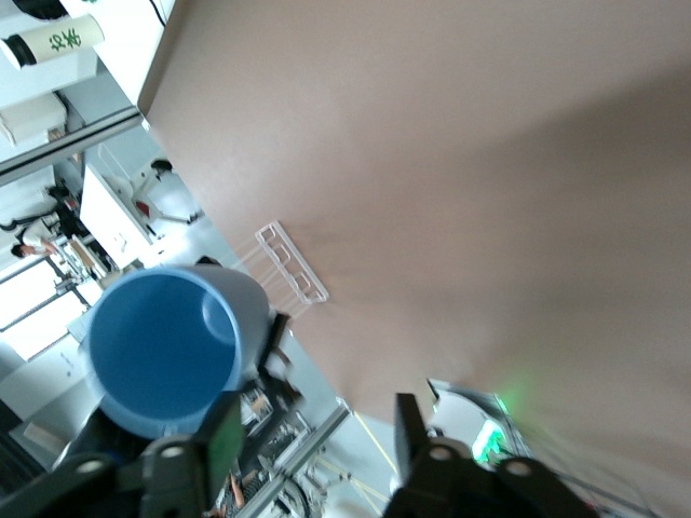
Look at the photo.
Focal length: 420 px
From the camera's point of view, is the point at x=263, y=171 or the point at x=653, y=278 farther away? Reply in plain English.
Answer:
Looks like the point at x=263, y=171.
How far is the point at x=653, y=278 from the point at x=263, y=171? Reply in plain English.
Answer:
They're about 73.1 cm apart.
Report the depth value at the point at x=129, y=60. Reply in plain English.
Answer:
It's about 104.8 cm away.
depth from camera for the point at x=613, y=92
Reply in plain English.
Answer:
Around 38.8 cm.
